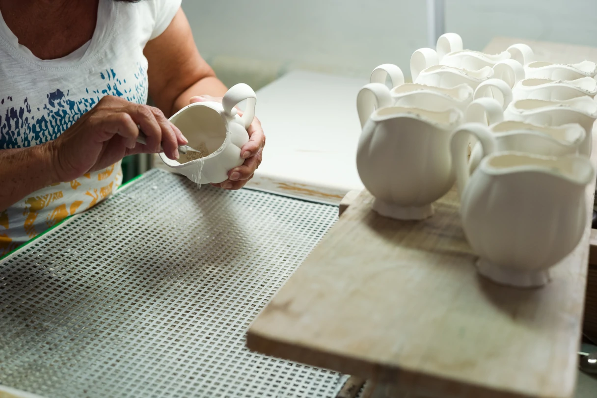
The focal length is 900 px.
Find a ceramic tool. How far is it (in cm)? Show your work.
Position in the image: (144, 142)
Opposite edges: (137, 137), (198, 151)
Apparent size = √((198 - 137)² + (151 - 137)²) = 63 px
Actual size ≈ 8.0 cm
Depth = focal length · actual size / apparent size = 900 · 8.0 / 63 = 114.3 cm
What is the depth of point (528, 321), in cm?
85.9
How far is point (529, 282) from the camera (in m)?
0.897
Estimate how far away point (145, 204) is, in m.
1.438
